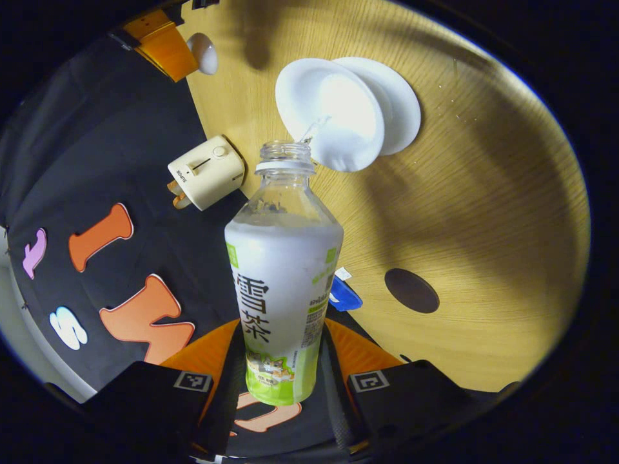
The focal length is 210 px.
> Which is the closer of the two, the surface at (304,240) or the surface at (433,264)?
the surface at (304,240)
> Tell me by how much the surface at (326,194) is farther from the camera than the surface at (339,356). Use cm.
16.9 centimeters
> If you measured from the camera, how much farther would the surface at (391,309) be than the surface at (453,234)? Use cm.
22.3 centimeters
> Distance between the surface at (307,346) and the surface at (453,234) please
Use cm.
13.9 centimeters
